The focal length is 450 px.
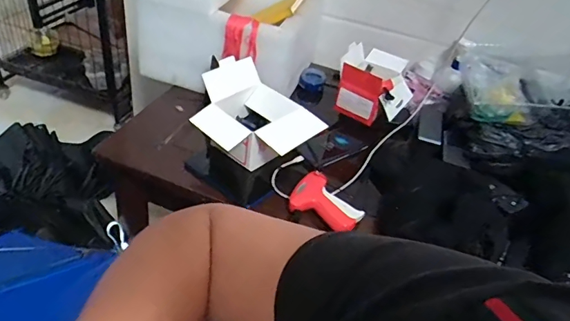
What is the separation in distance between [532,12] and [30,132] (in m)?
1.371

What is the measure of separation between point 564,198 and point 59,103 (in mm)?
1724

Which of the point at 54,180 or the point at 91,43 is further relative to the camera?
the point at 91,43

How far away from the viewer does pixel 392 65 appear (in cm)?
105.3

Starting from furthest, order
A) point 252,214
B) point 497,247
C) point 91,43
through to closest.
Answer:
point 91,43 > point 497,247 > point 252,214

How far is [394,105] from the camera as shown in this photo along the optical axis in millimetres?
946

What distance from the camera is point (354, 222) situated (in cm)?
74.6

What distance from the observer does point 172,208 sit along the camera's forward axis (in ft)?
2.839

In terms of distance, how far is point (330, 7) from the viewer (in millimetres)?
1139

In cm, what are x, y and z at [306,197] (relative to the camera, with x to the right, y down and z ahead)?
(3.6, 6.3, 77.0)

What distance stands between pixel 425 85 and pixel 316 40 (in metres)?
0.341

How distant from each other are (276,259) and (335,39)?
3.236 feet

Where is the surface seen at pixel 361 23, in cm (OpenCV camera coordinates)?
(19.0, -34.5, 113.8)

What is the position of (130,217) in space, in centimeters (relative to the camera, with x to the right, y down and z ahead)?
(-32.5, 12.0, 94.6)

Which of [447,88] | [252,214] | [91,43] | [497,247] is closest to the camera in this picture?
[252,214]

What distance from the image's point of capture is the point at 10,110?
5.766 ft

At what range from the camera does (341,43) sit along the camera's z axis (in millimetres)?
1218

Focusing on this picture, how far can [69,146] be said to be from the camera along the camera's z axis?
150.7cm

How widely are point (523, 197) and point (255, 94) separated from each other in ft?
1.714

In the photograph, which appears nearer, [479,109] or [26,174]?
[479,109]

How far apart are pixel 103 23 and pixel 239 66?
0.741 m

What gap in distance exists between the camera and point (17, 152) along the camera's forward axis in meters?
1.173
